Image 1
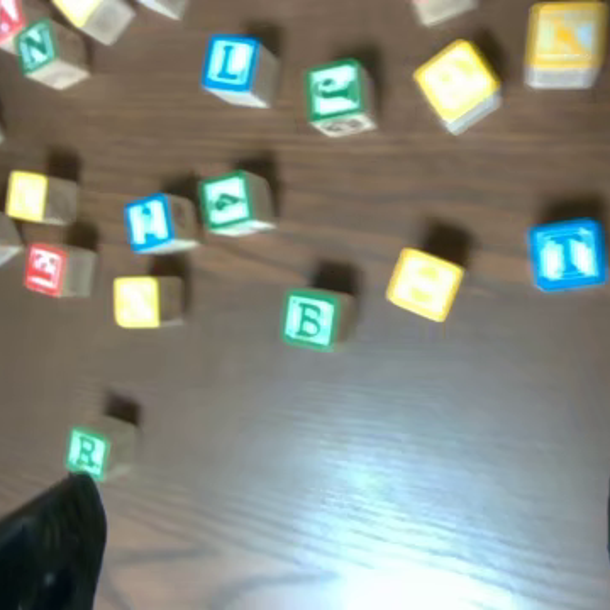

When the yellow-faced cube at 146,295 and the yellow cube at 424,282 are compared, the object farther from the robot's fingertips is the yellow-faced cube.
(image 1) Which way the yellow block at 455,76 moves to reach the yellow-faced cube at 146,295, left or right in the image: left.
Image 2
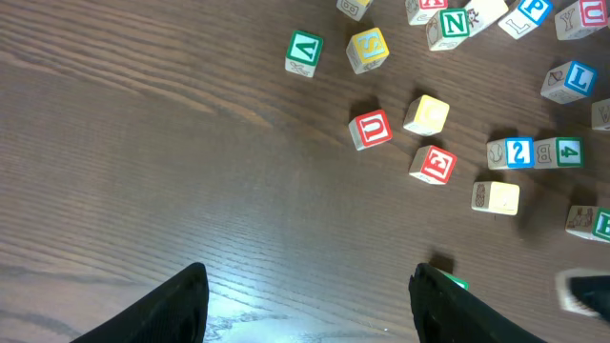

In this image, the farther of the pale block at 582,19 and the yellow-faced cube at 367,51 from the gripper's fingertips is the pale block.
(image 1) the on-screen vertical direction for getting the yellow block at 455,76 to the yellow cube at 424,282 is down
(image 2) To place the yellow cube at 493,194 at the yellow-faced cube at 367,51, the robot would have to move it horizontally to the left in the image.
